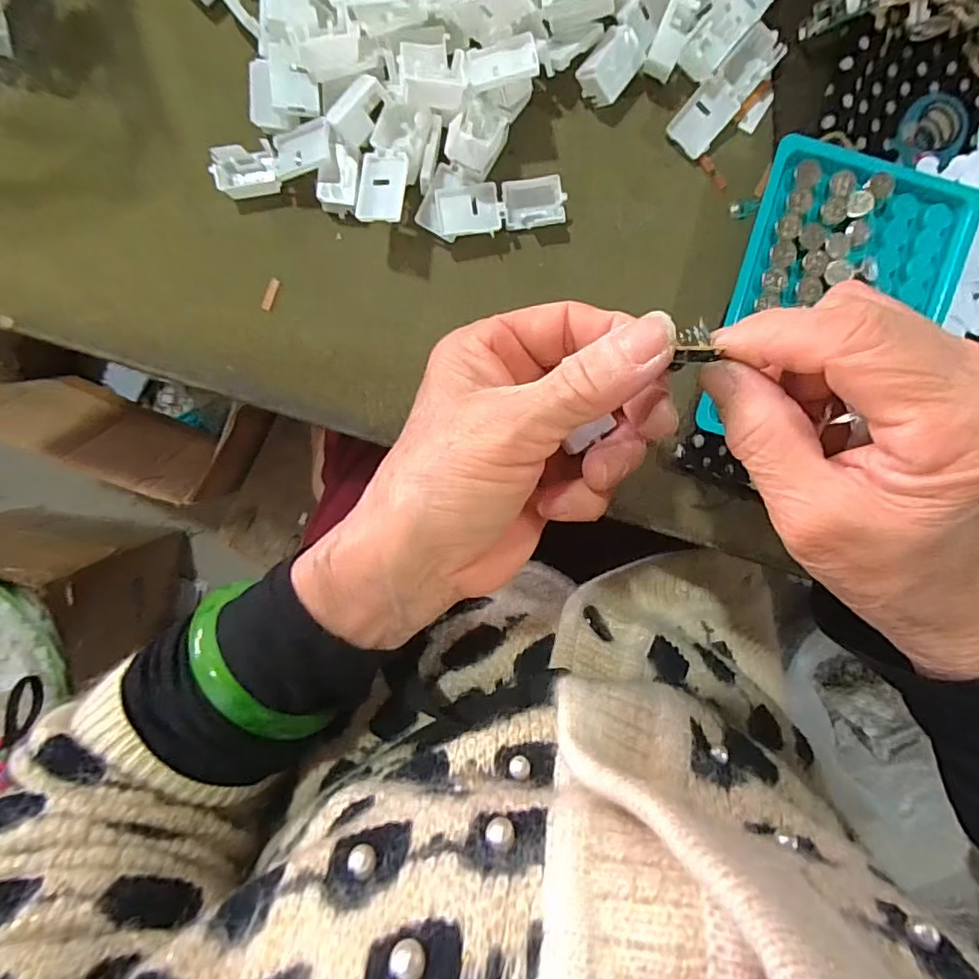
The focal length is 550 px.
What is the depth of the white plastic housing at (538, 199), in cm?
24.5
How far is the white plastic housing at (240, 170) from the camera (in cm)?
24.4
